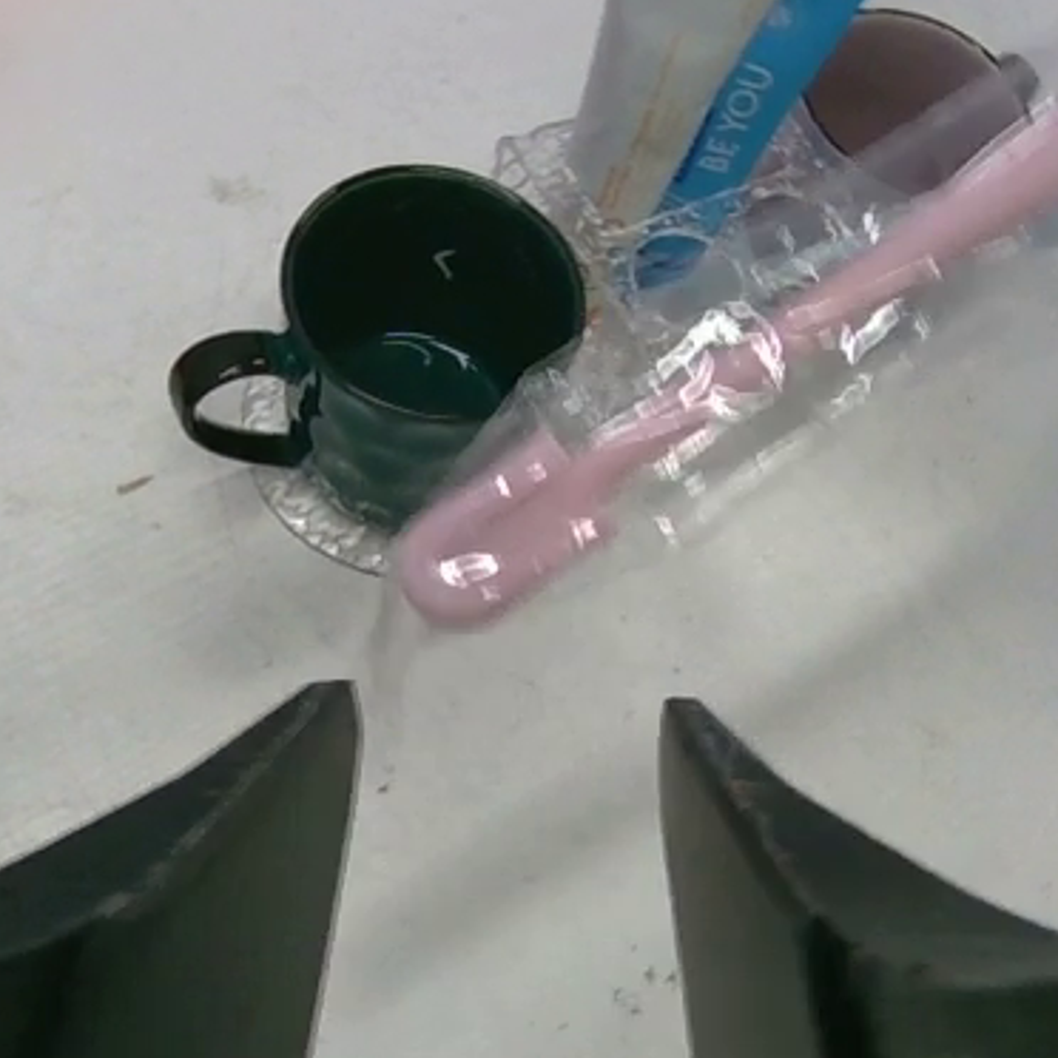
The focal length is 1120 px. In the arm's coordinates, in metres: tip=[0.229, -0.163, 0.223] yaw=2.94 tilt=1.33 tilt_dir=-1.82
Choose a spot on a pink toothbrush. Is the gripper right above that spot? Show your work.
Pink toothbrush: pixel (493, 541)
Going straight down, the gripper lands at: (380, 932)
Gap right in the image ≈ -0.005 m, after correcting for the viewing angle (in raw pixels, the point is right of the landing spot)
Gap up in the image ≈ 0.018 m
Image right, in the arm's axes = (cos(yaw), sin(yaw)) = (cos(2.94), sin(2.94)) = (-0.980, 0.200)
Image up, in the arm's axes = (-sin(yaw), cos(yaw)) = (-0.200, -0.980)
Move = gap right × image right + gap up × image up = -0.005 × (-0.980, 0.200) + 0.018 × (-0.200, -0.980) = (0.001, -0.019) m
Goal = tip + move = (0.229, -0.163) + (0.001, -0.019) = (0.230, -0.182) m
Distance to move = √(0.001² + (-0.019)²) = 0.019 m
Lined up (within 0.02 m)? 0.019 < 0.02, so yes
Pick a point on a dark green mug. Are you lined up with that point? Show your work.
Dark green mug: pixel (428, 285)
Going straight down, the gripper lands at: (380, 932)
Gap right in the image ≈ -0.004 m
Gap up in the image ≈ 0.201 m
Image right, in the arm's axes = (cos(yaw), sin(yaw)) = (cos(2.94), sin(2.94)) = (-0.980, 0.200)
Image up, in the arm's axes = (-sin(yaw), cos(yaw)) = (-0.200, -0.980)
Move = gap right × image right + gap up × image up = -0.004 × (-0.980, 0.200) + 0.201 × (-0.200, -0.980) = (-0.036, -0.198) m
Goal = tip + move = (0.229, -0.163) + (-0.036, -0.198) = (0.193, -0.361) m
Distance to move = √((-0.036)² + (-0.198)²) = 0.201 m
Lined up (within 0.02 m)? 0.201 ≥ 0.02, so no
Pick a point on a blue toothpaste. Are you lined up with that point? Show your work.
Blue toothpaste: pixel (803, 29)
Going straight down, the gripper lands at: (380, 932)
Gap right in the image ≈ 0.094 m
Gap up in the image ≈ 0.241 m
Image right, in the arm's axes = (cos(yaw), sin(yaw)) = (cos(2.94), sin(2.94)) = (-0.980, 0.200)
Image up, in the arm's axes = (-sin(yaw), cos(yaw)) = (-0.200, -0.980)
Move = gap right × image right + gap up × image up = 0.094 × (-0.980, 0.200) + 0.241 × (-0.200, -0.980) = (-0.140, -0.217) m
Goal = tip + move = (0.229, -0.163) + (-0.140, -0.217) = (0.089, -0.380) m
Distance to move = √((-0.140)² + (-0.217)²) = 0.258 m
Lined up (within 0.02 m)? 0.258 ≥ 0.02, so no
